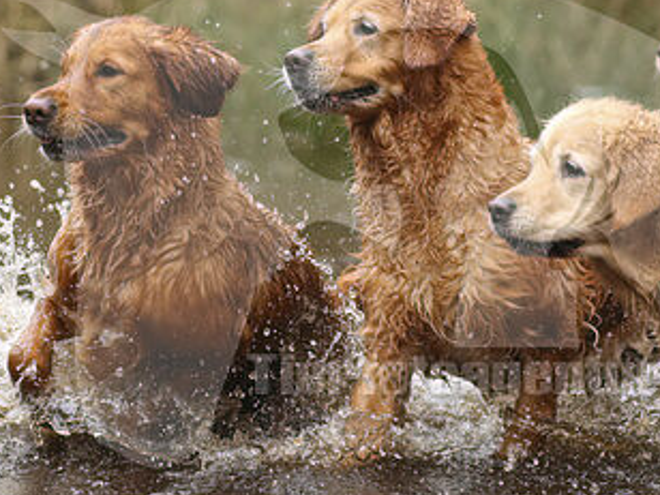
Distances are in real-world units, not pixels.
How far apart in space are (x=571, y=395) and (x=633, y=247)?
0.98m

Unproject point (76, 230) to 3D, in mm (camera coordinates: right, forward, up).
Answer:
(-844, 5331, 57)

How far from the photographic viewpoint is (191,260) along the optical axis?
5.21 m

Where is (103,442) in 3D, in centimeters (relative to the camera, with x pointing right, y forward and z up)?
(-74, 526, -64)

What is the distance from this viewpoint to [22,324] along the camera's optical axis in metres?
6.15

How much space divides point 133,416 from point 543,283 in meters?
1.43

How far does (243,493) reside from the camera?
476 centimetres

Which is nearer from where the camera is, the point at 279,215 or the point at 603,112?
the point at 603,112

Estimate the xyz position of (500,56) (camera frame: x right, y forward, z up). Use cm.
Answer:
(55, 509, 61)

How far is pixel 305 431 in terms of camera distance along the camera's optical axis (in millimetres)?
5298

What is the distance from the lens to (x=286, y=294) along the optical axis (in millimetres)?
5446

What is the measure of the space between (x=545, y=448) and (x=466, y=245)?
762 millimetres

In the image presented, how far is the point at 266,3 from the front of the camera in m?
5.48

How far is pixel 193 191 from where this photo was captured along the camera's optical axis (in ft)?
17.2

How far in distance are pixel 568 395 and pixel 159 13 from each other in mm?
1915

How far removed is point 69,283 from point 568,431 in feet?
5.78

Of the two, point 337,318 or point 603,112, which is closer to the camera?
point 603,112

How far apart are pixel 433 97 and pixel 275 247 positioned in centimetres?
84

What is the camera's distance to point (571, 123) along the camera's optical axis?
15.0 feet

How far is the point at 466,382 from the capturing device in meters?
6.02
